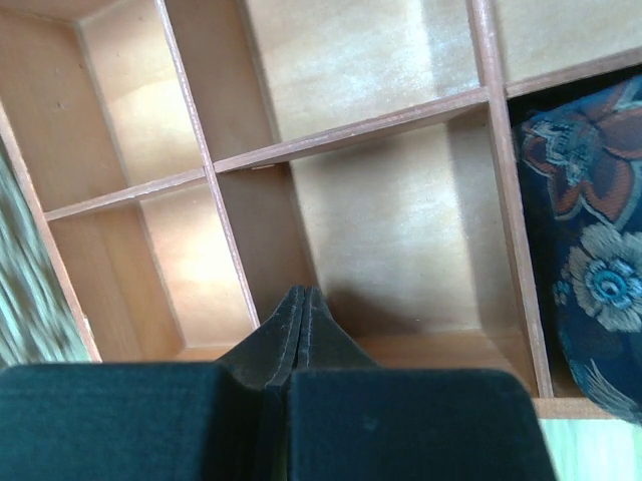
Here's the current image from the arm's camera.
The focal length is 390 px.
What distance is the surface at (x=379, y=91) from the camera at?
13.5 centimetres.

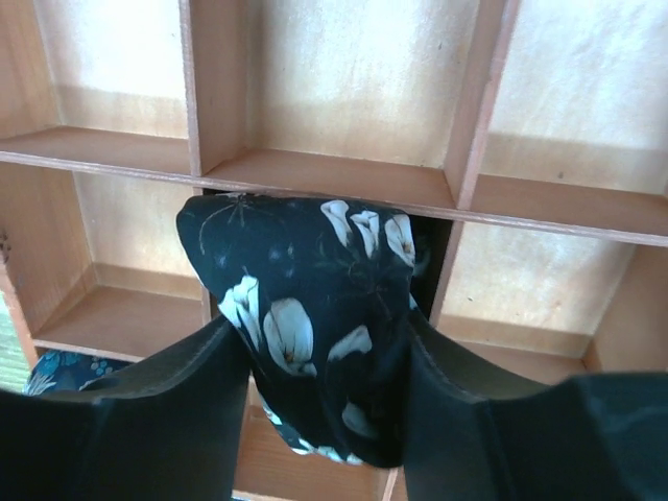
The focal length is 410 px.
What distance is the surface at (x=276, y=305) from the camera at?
10.5 centimetres.

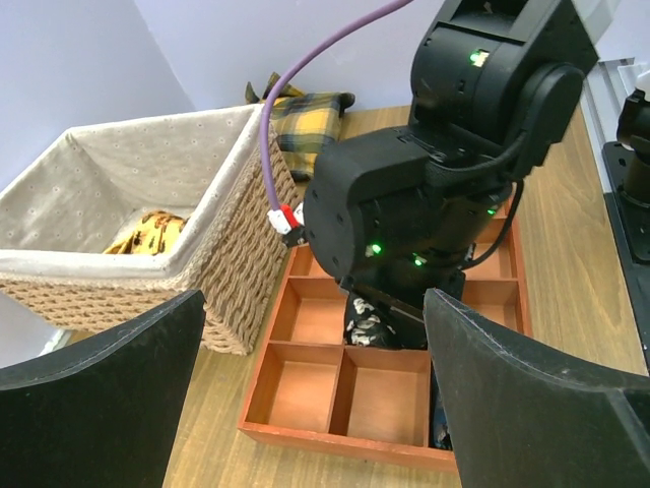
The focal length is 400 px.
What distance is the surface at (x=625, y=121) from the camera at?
38.7 centimetres.

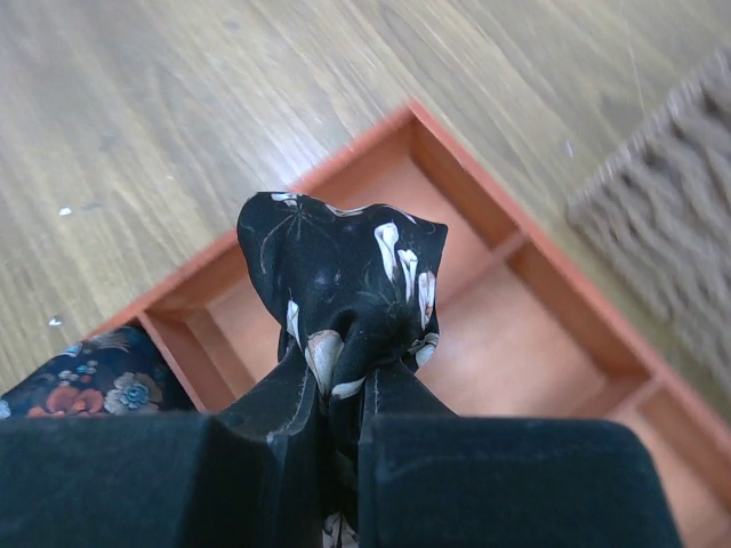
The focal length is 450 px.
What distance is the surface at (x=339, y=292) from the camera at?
9.9 centimetres.

